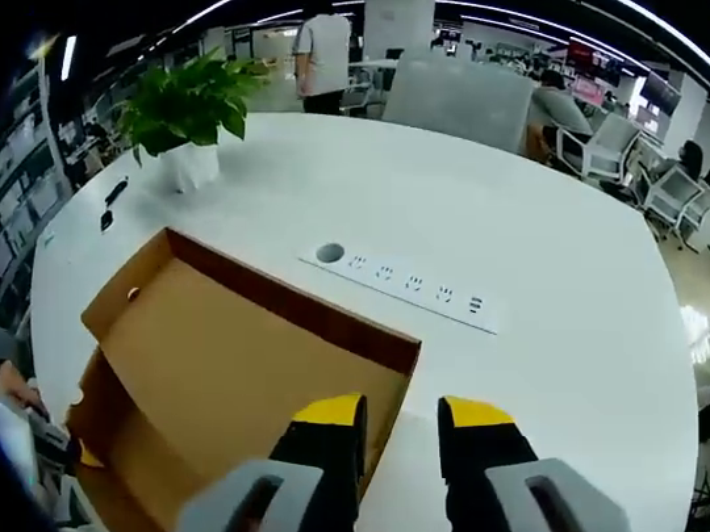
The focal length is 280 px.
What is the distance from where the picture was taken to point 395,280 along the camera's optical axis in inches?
14.10

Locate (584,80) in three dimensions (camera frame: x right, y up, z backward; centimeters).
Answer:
(220.0, 193.9, -156.3)

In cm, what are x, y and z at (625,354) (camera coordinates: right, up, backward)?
(38.3, -12.8, -23.8)

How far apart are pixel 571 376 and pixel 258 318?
0.355 metres

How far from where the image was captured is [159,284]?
0.843 ft

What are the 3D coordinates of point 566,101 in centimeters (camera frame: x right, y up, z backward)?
(166.2, 139.7, -147.0)

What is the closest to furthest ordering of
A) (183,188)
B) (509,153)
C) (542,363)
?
(542,363), (183,188), (509,153)

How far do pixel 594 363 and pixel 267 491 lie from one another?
390mm

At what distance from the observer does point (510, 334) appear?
0.954 feet

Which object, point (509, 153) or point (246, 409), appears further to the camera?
point (509, 153)

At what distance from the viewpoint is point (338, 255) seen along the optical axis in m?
0.395

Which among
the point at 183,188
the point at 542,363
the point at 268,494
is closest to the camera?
the point at 268,494

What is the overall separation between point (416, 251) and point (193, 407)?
33.9 cm

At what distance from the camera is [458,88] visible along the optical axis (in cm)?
69.5

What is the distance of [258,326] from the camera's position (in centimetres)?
22.5

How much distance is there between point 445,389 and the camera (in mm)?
256

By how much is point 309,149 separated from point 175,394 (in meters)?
0.635

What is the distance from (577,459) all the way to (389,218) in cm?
44.0

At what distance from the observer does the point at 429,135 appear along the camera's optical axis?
717 millimetres

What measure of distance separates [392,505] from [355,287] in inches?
10.22

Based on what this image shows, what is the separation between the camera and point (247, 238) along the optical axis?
1.418 feet

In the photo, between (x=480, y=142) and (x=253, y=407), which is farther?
(x=480, y=142)

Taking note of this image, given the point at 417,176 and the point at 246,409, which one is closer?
the point at 246,409
